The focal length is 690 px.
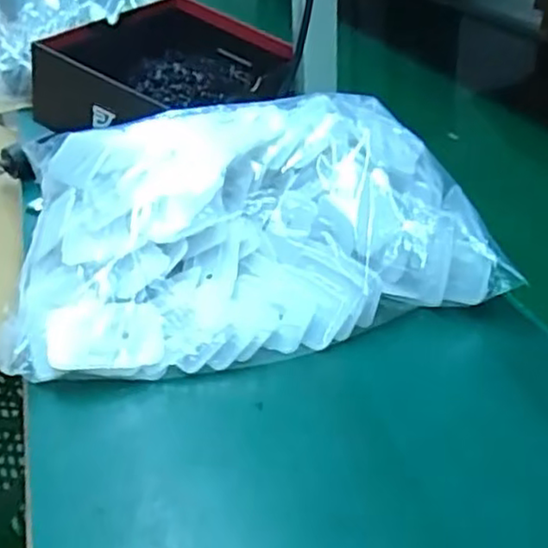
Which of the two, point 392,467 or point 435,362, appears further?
point 435,362

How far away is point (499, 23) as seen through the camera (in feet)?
3.966

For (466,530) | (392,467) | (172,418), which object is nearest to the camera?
(466,530)

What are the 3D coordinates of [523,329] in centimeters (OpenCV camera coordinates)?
(17.4, 3.9, 47.6)

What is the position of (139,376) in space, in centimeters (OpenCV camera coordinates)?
(-8.6, 6.6, 44.5)

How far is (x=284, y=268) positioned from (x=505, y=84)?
880 mm

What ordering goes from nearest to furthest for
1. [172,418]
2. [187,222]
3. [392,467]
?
[392,467] → [172,418] → [187,222]

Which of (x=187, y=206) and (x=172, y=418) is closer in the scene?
(x=172, y=418)

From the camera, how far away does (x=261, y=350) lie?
0.465 m

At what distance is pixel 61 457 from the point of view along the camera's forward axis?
396 mm

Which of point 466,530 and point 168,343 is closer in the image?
point 466,530

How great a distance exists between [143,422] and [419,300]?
0.683 ft

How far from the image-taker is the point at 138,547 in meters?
0.349

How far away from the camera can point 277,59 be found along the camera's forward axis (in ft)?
2.589

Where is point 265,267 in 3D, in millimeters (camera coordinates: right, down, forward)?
(-6, -5, 511)

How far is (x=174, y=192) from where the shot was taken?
19.73 inches

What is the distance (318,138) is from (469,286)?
15.9 centimetres

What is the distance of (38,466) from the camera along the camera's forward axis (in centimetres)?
39.1

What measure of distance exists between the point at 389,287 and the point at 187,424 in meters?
0.172

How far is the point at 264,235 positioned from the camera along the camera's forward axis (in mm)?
510

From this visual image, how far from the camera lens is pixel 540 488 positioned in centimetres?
36.8

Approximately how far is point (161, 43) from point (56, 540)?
2.072 feet

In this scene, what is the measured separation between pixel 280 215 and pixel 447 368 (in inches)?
6.34
